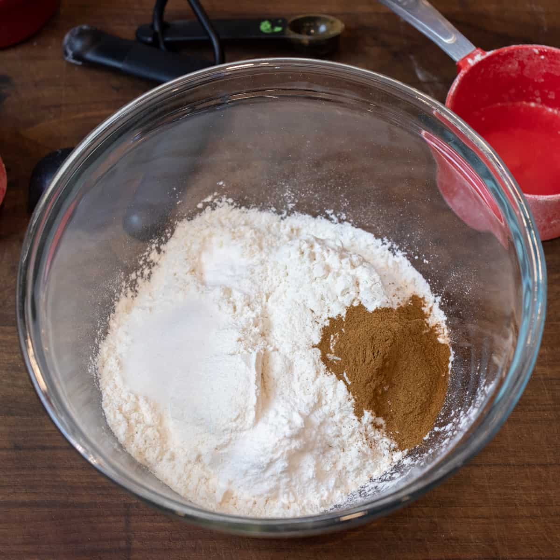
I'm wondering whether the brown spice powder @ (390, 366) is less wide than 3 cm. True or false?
false

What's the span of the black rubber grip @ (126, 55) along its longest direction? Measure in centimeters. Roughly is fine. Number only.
9

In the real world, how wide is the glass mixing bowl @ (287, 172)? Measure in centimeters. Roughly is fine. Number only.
24

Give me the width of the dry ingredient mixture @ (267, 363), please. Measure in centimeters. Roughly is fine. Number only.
17

